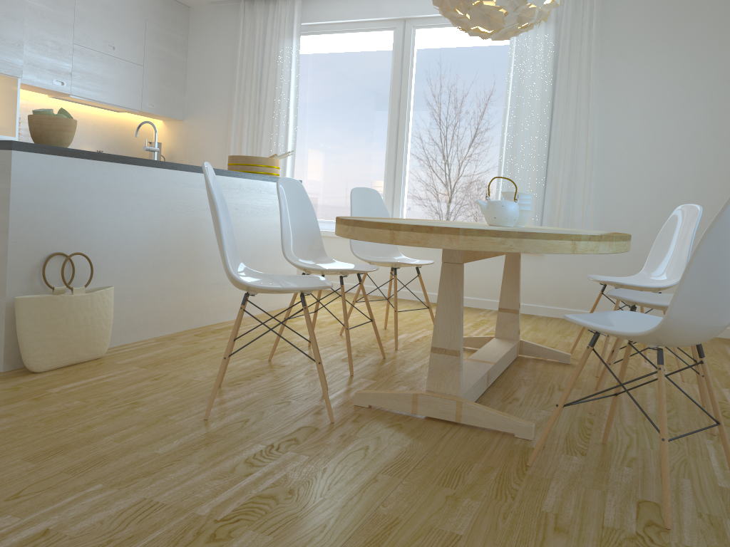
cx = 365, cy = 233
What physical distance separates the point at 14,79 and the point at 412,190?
3210 millimetres

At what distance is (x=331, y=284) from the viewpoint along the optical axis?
238 centimetres

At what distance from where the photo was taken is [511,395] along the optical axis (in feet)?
8.93

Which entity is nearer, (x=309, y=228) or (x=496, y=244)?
(x=496, y=244)

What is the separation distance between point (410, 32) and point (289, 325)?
2962mm

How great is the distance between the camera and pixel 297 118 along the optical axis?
591cm

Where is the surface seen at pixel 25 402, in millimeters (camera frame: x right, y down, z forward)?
(-1206, 600, 2239)

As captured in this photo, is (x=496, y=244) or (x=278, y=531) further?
(x=496, y=244)

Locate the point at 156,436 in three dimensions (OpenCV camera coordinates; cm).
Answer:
(-66, 64, 201)

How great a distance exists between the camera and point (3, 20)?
173 inches

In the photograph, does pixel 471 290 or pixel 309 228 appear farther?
pixel 471 290

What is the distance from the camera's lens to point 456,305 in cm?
232

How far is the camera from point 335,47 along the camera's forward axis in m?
5.88

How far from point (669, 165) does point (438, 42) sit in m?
2.14

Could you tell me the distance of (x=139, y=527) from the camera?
1.45m

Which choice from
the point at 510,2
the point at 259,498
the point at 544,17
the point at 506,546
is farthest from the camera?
the point at 544,17

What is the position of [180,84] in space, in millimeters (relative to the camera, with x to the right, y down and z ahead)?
(-1869, -1510, 6374)

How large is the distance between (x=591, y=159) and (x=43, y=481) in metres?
4.27

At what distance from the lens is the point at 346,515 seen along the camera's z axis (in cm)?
157

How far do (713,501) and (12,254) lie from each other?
2650mm

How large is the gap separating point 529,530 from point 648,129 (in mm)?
3930

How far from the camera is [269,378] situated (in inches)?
108

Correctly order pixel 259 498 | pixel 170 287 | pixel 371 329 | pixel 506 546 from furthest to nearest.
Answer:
1. pixel 371 329
2. pixel 170 287
3. pixel 259 498
4. pixel 506 546
